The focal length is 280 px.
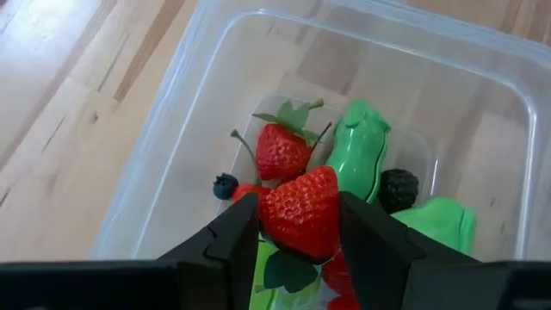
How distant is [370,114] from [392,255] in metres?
0.105

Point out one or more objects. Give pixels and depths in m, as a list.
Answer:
- strawberry (300,211): 0.097 m

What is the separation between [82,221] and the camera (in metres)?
0.171

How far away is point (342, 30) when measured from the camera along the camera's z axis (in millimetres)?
196

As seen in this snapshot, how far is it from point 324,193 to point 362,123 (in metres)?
0.067

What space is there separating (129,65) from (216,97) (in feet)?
0.216

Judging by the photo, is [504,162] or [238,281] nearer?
[238,281]

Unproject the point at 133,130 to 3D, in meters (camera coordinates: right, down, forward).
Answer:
(-0.094, -0.018, 0.182)

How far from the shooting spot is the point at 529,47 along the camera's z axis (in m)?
0.193

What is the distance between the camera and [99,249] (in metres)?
0.167

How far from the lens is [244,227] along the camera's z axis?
0.074 metres

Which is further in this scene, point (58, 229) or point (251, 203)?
point (58, 229)

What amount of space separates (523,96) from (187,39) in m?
0.233

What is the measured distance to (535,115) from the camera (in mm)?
183

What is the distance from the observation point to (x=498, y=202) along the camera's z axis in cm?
17.2

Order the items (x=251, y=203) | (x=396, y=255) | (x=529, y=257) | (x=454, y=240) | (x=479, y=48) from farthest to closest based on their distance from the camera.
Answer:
1. (x=479, y=48)
2. (x=529, y=257)
3. (x=454, y=240)
4. (x=251, y=203)
5. (x=396, y=255)

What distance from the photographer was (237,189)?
16.3cm

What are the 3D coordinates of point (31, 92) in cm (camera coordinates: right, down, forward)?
(-16.7, -4.4, 18.7)
